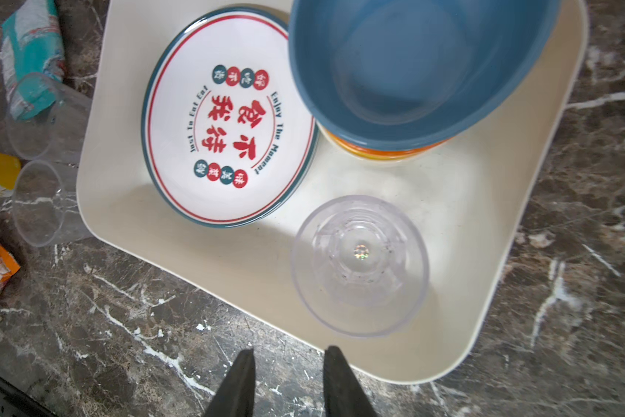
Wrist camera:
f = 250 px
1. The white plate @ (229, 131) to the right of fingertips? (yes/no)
No
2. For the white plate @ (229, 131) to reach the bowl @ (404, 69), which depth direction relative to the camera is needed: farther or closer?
closer
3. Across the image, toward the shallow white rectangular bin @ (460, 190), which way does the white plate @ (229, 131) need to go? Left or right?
right
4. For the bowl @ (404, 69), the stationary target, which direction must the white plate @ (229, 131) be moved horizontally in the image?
right
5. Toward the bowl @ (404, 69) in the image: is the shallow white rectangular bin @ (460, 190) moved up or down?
up
